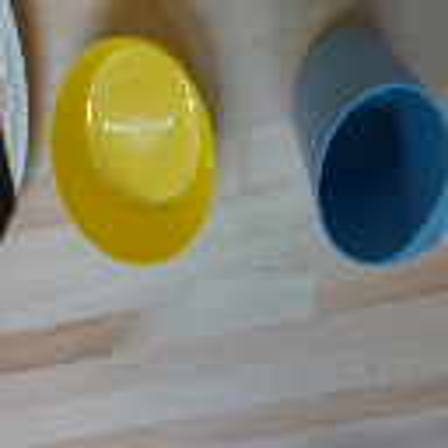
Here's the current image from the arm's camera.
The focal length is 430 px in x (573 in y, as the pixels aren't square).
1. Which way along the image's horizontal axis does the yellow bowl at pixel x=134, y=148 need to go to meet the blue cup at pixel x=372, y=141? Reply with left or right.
right
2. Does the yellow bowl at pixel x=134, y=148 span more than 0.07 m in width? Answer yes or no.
yes
